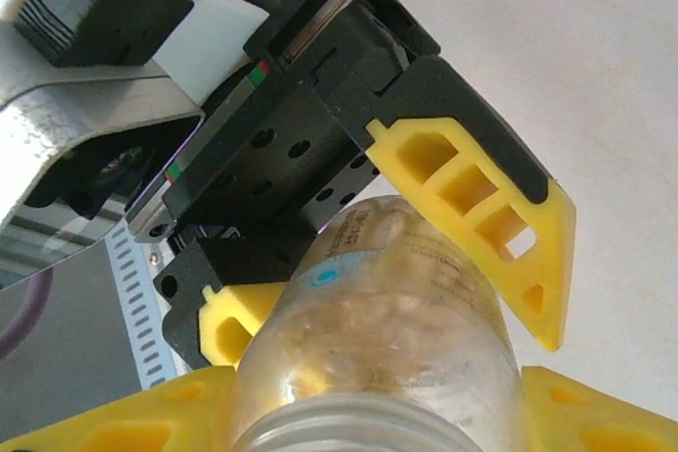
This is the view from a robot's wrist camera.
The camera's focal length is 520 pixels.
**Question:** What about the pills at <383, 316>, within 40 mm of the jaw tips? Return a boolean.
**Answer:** true

